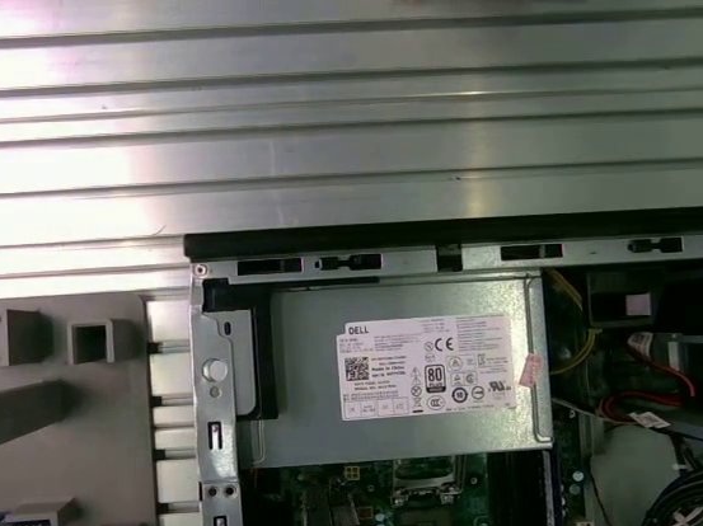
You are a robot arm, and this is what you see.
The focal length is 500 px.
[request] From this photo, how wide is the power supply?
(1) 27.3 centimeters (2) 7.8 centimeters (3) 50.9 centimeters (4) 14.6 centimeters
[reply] (2) 7.8 centimeters
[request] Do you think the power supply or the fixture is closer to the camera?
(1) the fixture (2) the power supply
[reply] (2) the power supply
